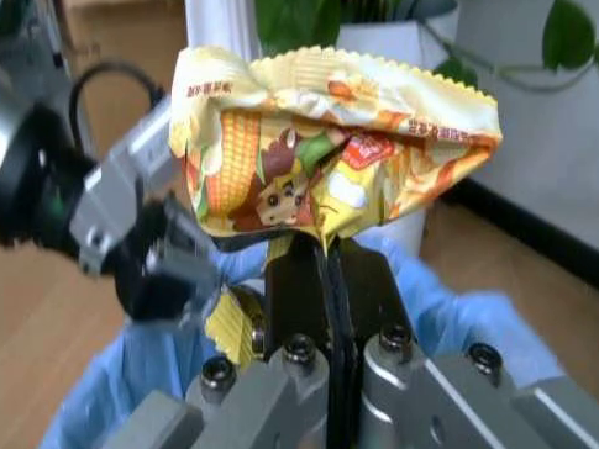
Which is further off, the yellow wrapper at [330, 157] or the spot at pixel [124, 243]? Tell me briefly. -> The spot at pixel [124, 243], I'd say.
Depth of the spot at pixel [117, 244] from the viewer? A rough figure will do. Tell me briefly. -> 21 cm from the camera.
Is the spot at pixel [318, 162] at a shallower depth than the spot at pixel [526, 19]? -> yes
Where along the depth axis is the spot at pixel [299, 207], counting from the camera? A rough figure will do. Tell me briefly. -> About 12 cm from the camera.
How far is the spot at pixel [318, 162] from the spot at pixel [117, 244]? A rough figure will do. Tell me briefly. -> It comes to 14 cm.
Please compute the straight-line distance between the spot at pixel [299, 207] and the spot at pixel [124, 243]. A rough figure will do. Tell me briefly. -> Looks like 13 cm.
